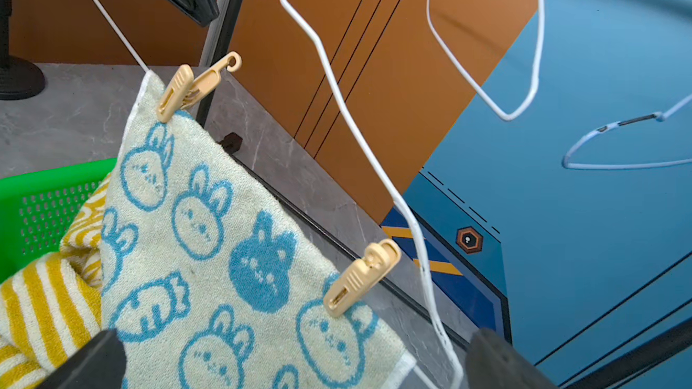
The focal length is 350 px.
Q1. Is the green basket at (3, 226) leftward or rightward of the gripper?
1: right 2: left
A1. 2

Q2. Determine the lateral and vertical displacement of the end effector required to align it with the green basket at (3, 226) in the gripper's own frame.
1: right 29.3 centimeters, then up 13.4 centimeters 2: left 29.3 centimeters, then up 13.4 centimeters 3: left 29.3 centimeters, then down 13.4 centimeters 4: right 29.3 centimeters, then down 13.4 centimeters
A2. 3

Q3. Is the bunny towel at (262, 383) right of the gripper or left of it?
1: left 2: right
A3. 1

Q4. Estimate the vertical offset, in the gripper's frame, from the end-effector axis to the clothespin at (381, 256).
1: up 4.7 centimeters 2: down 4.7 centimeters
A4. 2

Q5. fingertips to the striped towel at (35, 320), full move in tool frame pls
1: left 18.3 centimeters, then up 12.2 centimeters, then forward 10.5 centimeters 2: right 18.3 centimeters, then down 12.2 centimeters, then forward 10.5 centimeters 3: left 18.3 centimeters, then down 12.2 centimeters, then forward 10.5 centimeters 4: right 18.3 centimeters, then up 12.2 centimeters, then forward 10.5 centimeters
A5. 3

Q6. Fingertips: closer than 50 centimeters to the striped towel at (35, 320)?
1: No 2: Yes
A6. 2

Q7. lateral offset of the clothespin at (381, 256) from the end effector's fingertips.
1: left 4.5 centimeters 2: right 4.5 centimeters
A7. 2

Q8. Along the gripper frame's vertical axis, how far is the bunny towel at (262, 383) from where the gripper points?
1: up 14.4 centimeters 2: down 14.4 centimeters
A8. 2

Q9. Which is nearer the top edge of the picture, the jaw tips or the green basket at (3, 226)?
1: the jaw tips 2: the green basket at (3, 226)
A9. 2

